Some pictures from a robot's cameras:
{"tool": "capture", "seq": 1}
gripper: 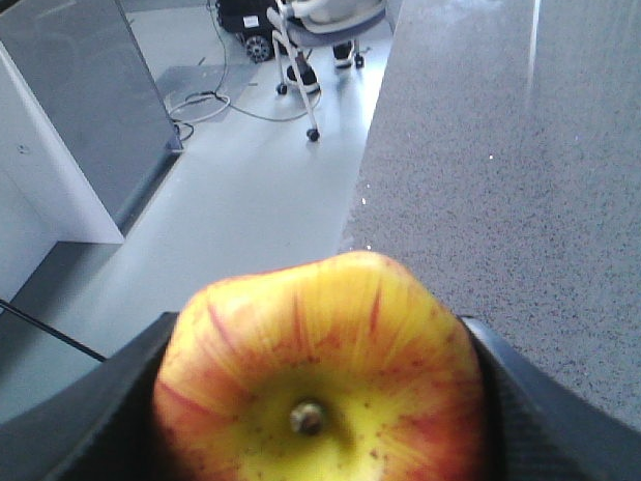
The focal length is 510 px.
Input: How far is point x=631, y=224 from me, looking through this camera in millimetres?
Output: 584 millimetres
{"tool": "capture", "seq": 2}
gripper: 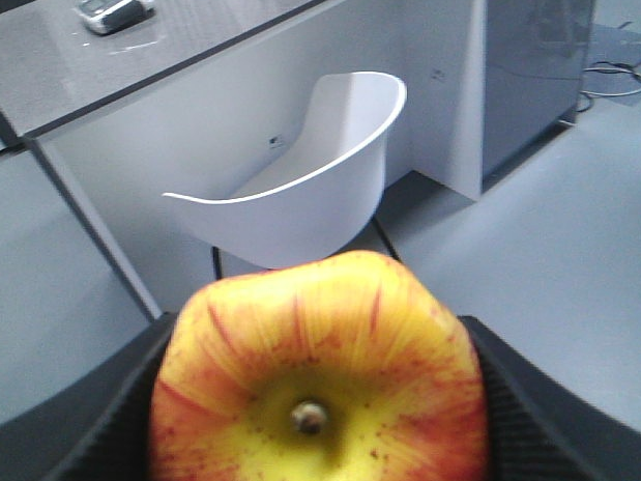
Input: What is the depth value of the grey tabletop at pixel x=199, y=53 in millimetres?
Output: 948 millimetres
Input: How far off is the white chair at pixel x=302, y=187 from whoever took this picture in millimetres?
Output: 898 millimetres
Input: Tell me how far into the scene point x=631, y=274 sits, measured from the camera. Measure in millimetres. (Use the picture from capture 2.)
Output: 1537 millimetres
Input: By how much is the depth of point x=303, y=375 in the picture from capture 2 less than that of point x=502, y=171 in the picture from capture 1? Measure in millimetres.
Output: 596 millimetres
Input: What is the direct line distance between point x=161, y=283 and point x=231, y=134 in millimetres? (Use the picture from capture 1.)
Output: 970 millimetres
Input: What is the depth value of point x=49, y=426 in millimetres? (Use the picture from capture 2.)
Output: 78 millimetres
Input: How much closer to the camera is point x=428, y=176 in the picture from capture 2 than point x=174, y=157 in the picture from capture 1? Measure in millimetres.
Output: 436 millimetres
